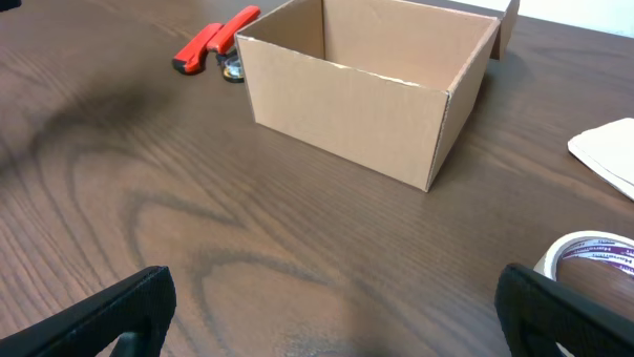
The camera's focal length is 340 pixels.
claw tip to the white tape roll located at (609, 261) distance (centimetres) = 25
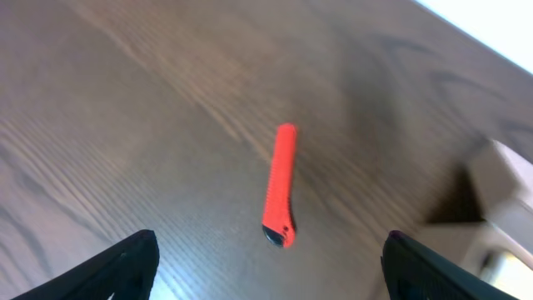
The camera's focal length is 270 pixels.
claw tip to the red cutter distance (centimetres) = 22
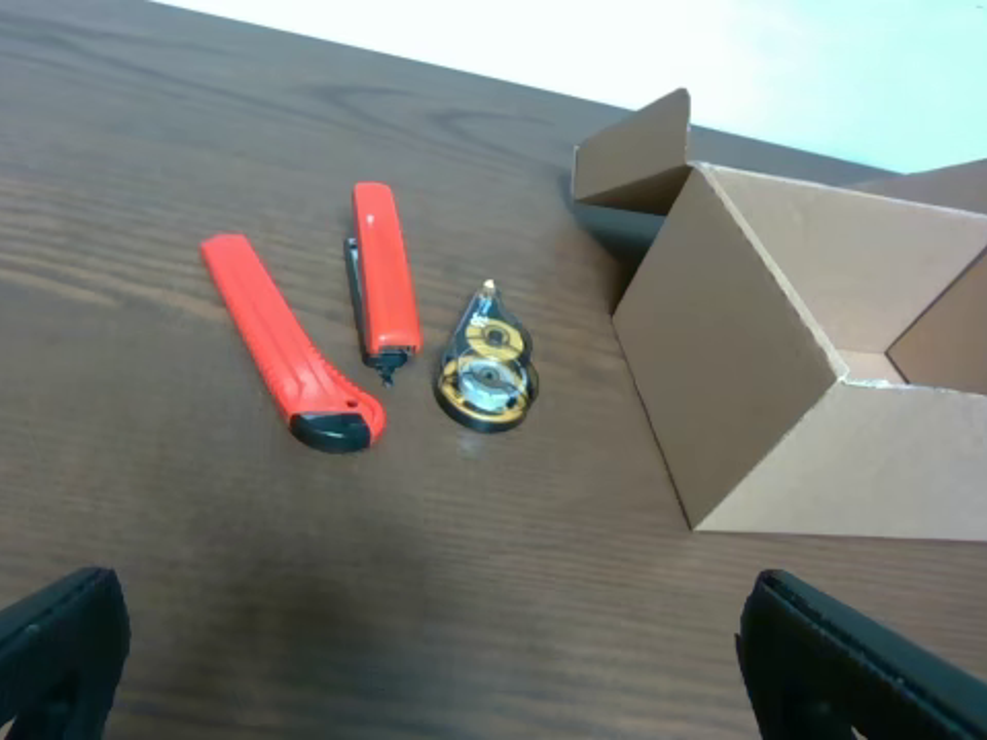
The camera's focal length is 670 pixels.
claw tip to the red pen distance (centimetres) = 21
